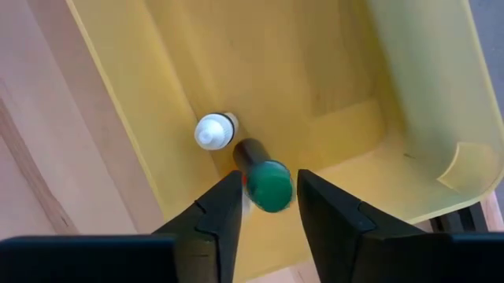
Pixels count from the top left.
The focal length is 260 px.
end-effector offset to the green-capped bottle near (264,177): left 5 millimetres, up 7 millimetres, back 5 millimetres
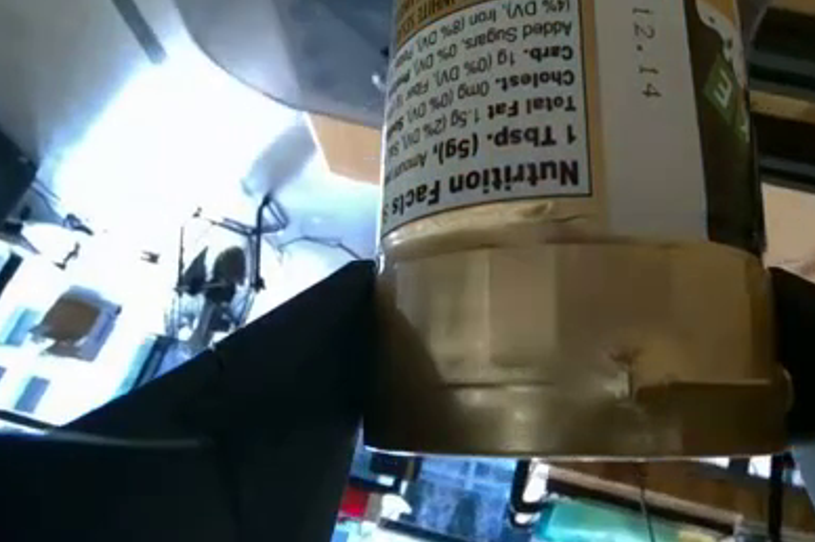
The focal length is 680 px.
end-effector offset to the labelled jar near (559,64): left 3 millimetres, up 39 millimetres, back 7 millimetres
